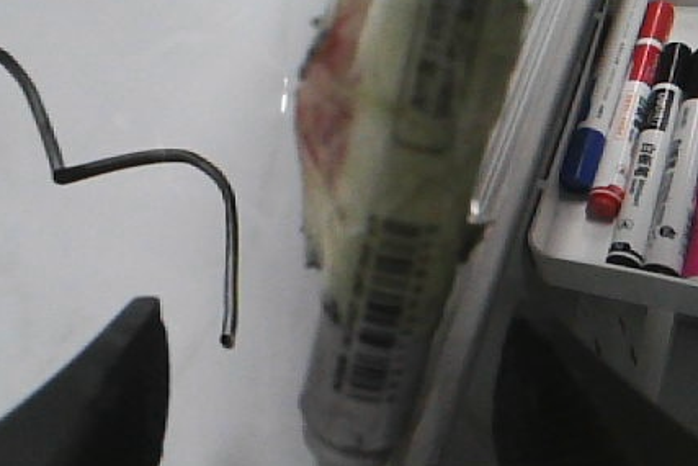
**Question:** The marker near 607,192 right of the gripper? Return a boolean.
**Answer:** true

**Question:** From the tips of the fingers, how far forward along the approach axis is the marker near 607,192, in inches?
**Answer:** 10.1 inches

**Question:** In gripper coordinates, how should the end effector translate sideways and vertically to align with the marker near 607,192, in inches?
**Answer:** 5.4 inches to the right, 3.7 inches down

